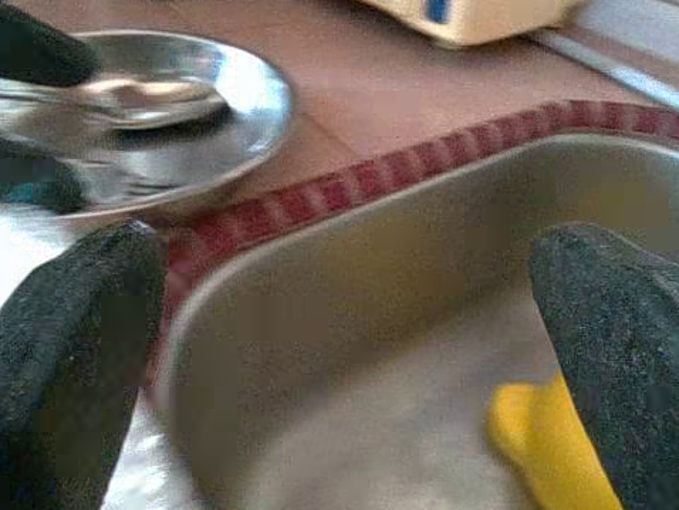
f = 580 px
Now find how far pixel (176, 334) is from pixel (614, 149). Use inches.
10.6 in
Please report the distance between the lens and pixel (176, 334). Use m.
0.196 m
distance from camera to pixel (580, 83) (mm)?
351 mm
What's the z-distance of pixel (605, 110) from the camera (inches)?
13.0 in
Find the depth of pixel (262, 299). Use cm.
24.9 cm
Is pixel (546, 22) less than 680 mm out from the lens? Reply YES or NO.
YES
